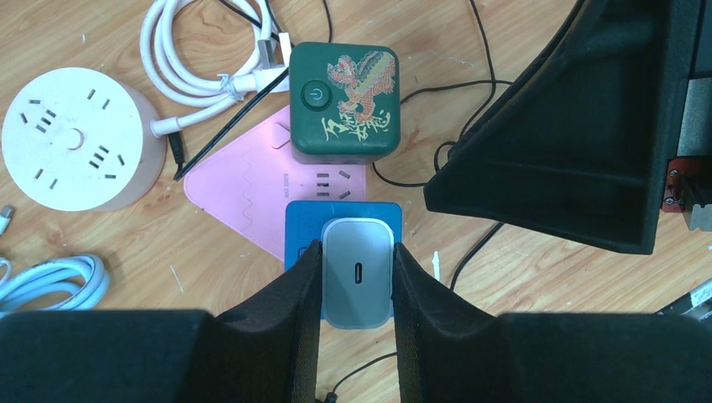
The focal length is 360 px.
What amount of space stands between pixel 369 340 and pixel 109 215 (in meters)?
0.220

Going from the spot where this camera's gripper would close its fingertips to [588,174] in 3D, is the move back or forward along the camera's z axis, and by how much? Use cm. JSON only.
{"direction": "back", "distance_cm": 3.9}

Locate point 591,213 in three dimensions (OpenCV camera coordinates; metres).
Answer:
(0.078, 0.003, 0.122)

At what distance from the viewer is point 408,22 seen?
0.891 feet

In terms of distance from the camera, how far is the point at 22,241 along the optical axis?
0.910ft

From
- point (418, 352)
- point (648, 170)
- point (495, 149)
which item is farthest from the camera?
point (495, 149)

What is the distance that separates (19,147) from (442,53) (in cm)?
30.8

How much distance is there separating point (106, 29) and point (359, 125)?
240mm

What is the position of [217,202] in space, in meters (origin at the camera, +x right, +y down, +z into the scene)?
(-0.091, -0.002, 0.227)

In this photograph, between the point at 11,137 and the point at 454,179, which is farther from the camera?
the point at 11,137

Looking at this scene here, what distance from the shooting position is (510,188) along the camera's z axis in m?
0.133

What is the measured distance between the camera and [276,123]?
0.230m

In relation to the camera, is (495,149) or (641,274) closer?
(495,149)

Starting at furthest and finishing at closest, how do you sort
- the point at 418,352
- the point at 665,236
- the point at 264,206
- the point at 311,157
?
the point at 665,236
the point at 264,206
the point at 311,157
the point at 418,352

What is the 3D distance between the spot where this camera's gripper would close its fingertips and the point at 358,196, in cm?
9.2

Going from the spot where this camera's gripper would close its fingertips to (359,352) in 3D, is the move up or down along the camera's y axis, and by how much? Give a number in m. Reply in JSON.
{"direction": "down", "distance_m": 0.091}

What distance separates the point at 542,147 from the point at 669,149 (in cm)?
3.3

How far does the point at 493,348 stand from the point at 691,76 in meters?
0.092

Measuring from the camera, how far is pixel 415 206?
0.270m

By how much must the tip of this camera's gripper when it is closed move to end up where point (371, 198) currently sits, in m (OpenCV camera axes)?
(0.007, -0.023, 0.120)

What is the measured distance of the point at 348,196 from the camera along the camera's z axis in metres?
0.236

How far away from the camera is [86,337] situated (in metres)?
0.033

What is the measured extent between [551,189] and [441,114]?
0.516ft

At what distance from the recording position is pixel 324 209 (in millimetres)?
177

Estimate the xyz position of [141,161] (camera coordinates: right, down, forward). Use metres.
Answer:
(-0.153, -0.030, 0.249)

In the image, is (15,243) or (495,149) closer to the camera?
(495,149)

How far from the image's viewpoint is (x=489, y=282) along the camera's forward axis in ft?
0.878
